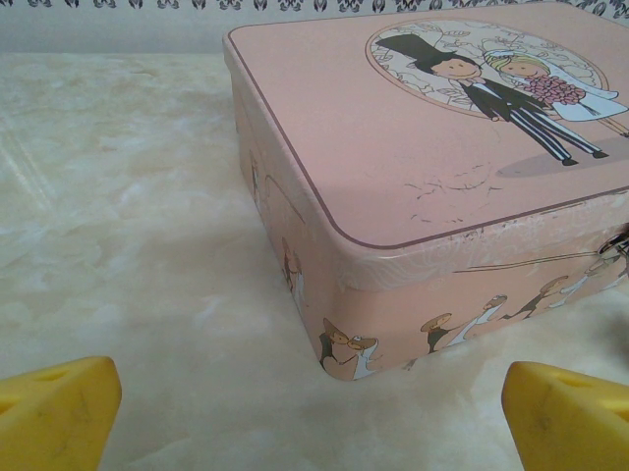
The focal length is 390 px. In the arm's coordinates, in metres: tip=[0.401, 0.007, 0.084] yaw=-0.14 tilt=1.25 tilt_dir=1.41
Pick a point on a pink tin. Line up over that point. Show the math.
Pink tin: at (435, 156)
Where the gripper would land: (299, 465)
Offset right in the picture ≈ 0.042 m
Offset up in the picture ≈ 0.074 m
Picture right, in the arm's axes = (cos(yaw), sin(yaw)) = (cos(-0.14), sin(-0.14)) = (0.990, -0.140)
Picture up, in the arm's axes = (-sin(yaw), cos(yaw)) = (0.140, 0.990)
Move = offset right × picture right + offset up × picture up = 0.042 × (0.990, -0.140) + 0.074 × (0.140, 0.990) = (0.052, 0.067) m
New position = tip + move = (0.401, 0.007) + (0.052, 0.067) = (0.453, 0.074) m
Length of the move = √(0.052² + 0.067²) = 0.085 m
Lined up before the move (within 0.02 m)? 0.085 ≥ 0.02, so no
